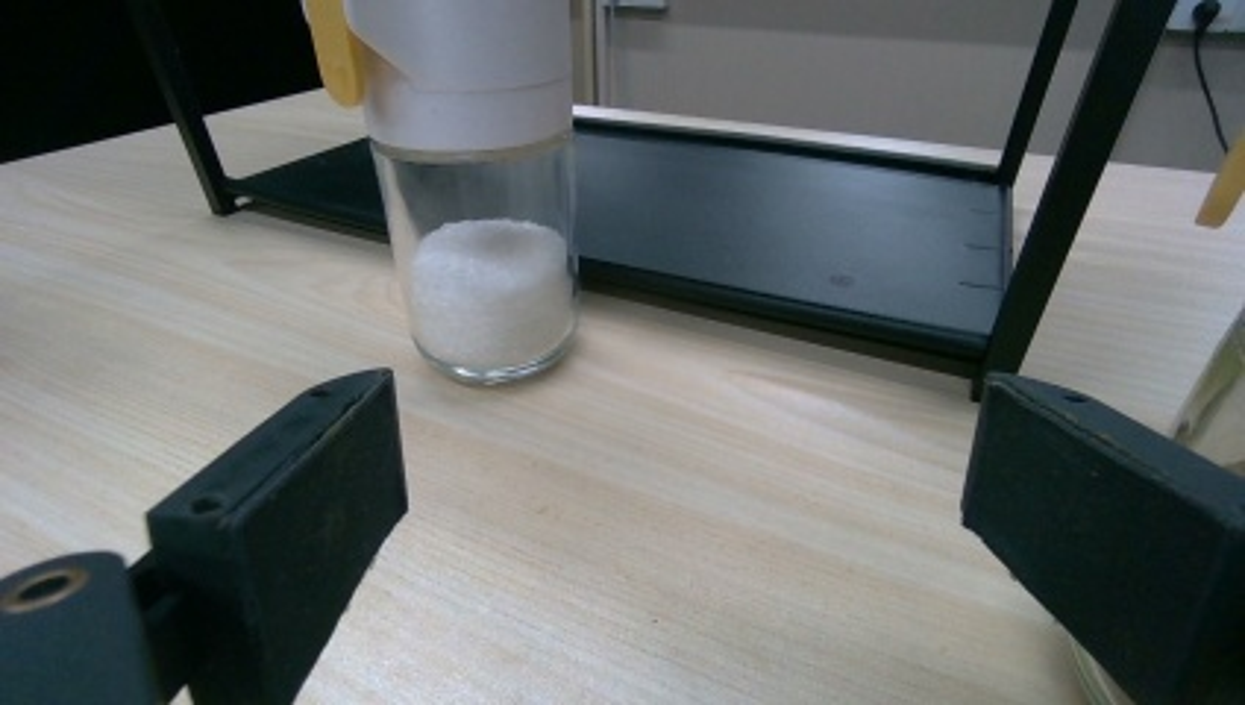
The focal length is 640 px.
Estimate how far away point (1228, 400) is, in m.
0.092
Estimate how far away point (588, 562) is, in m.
0.158
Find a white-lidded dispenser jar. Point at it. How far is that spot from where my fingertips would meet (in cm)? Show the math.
Where the fingertips would meet: pixel (672, 389), depth ≈ 11.2 cm
White-lidded dispenser jar: pixel (465, 60), depth ≈ 15.5 cm
Ahead = object depth - fingertip depth = 15.5 - 11.2 = 4.3 cm
Right of the fingertips ≈ -4.7 cm
Down from the fingertips ≈ -7.8 cm
Distance = √(ahead² + right² + down²) = √(4.3² + (-4.7)² + (-7.8)²) = 10.1 cm
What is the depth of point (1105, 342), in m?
0.239
